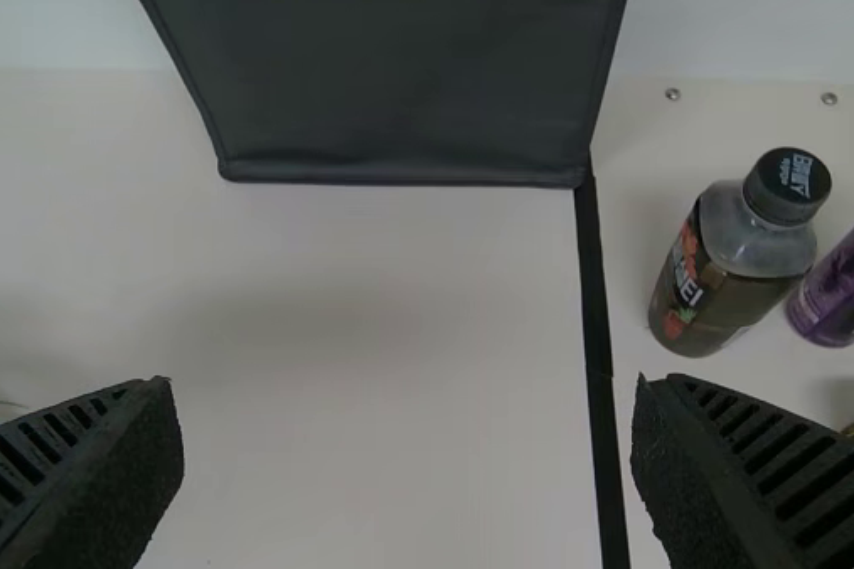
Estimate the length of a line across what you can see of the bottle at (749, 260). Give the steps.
True size ≈ 7.6 cm
Edges: (694, 205), (784, 296)
Size in the image = √((784 − 694)² + (296 − 205)²) = 128 px
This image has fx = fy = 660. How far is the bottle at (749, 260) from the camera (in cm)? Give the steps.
Distance = focal length × true size ÷ size in the image = 660 × 7.6 ÷ 128 = 39.2 cm
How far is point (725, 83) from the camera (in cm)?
60.2
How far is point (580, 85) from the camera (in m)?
0.457
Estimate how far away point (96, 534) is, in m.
0.085
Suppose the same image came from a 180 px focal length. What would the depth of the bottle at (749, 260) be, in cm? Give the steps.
Distance = focal length × true size ÷ size in the image = 180 × 7.6 ÷ 128 = 10.7 cm
